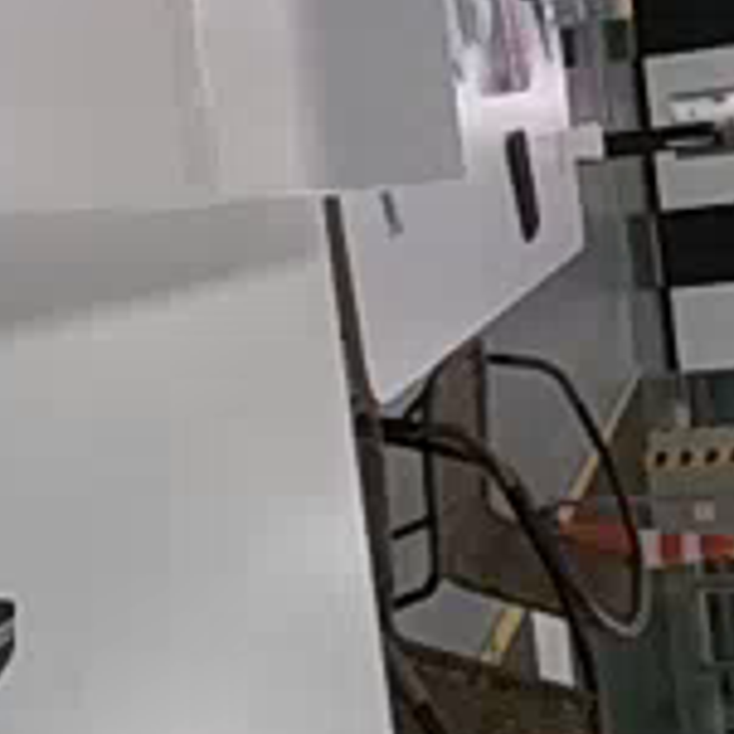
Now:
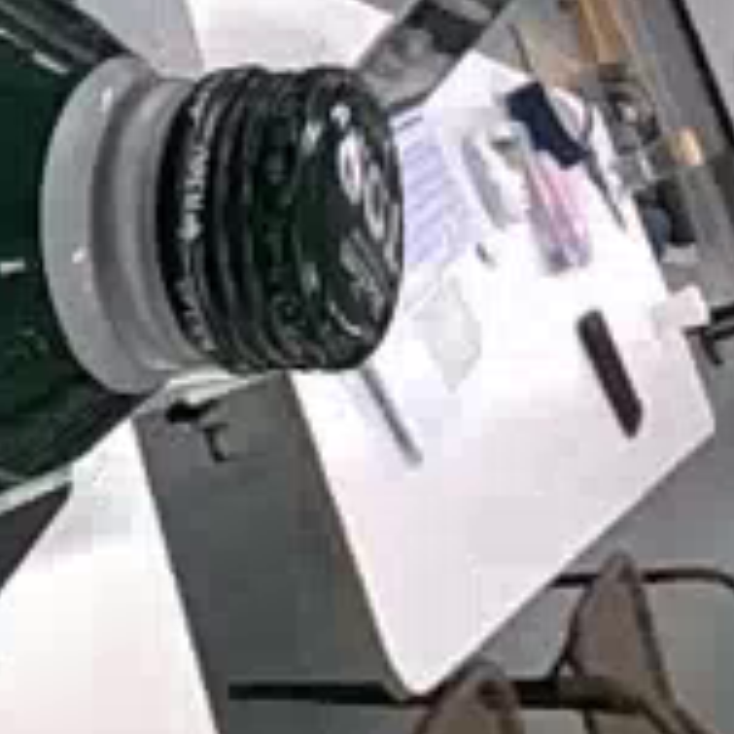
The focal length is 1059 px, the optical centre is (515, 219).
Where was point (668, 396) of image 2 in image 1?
[557, 213]
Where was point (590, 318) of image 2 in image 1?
[516, 136]
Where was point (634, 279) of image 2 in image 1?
[551, 108]
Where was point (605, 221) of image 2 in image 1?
[539, 50]
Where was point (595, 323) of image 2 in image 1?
[519, 141]
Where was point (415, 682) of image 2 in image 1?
[380, 395]
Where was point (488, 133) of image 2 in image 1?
out of view
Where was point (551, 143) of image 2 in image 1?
out of view
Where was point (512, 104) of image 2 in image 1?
out of view
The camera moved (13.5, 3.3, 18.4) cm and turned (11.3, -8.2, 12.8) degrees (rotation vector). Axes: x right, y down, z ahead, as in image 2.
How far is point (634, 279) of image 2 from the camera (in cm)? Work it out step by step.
In image 1: (551, 108)
Lens distortion: small
Without the rotation = (551, 108) rotated by (-11.3, 8.2, -12.8) degrees = (701, 294)
Shift in x = 701 − 634 = 67 px
Pixels from centre = 701 − 515 = 186 px
Depth = (focal length × move right − pixels from centre × move ahead) / shift = (1059 × 13.5 − 186 × 18.4) / 67 = (14296.5 − 3422.4) / 67 = 10874.1 / 67 = 162.3 cm
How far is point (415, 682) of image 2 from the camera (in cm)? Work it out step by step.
In image 1: (380, 395)
Lens distortion: small
Without the rotation = (380, 395) rotated by (-11.3, 8.2, -12.8) degrees = (597, 627)
Shift in x = 597 − 415 = 182 px
Pixels from centre = 597 − 515 = 82 px
Depth = (focal length × move right − pixels from centre × move ahead) / shift = (1059 × 13.5 − 82 × 18.4) / 182 = (14296.5 − 1508.8) / 182 = 12787.7 / 182 = 70.3 cm
